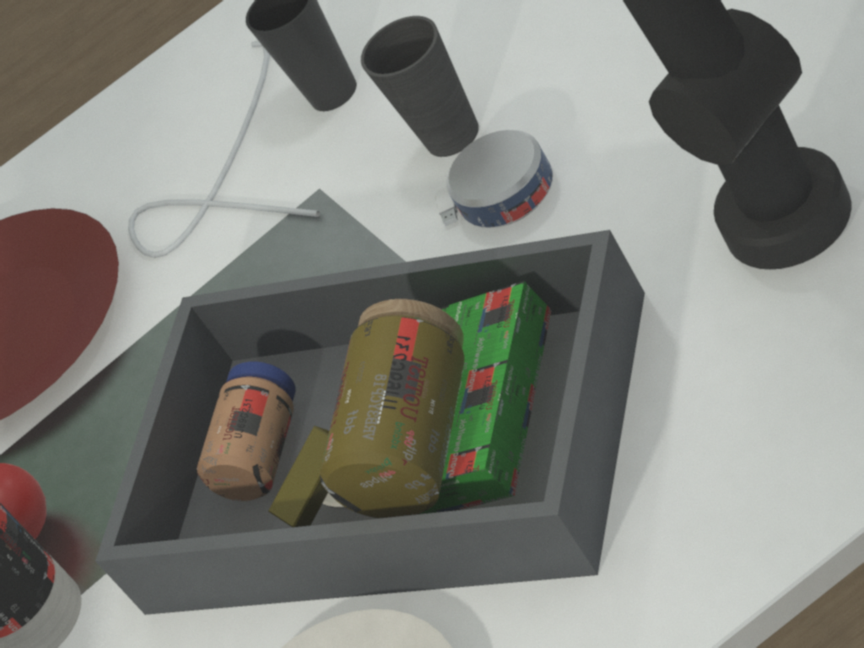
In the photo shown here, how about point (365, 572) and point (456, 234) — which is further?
point (456, 234)

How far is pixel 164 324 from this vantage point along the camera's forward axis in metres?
1.97

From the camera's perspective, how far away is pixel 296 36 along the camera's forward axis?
2.00 meters

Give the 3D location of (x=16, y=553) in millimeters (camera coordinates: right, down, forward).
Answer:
(-316, 174, 1725)

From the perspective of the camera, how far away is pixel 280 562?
165.7 cm

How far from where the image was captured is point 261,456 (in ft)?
5.74

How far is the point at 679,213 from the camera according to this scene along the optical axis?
1.79 m

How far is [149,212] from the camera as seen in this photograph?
2.09 metres

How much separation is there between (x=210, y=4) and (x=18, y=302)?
1790 millimetres

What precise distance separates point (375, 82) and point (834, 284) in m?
0.45

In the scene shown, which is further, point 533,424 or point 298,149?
point 298,149

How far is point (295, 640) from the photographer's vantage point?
164.0 centimetres

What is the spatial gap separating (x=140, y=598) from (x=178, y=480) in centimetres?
10.9

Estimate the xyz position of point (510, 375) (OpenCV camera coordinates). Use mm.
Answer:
(58, 38, 1672)

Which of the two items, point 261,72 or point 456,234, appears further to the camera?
point 261,72

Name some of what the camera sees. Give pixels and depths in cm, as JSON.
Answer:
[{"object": "jar", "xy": [247, 432], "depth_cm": 175.3}]

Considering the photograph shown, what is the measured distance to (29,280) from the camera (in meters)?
2.09

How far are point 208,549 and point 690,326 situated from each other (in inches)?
15.62
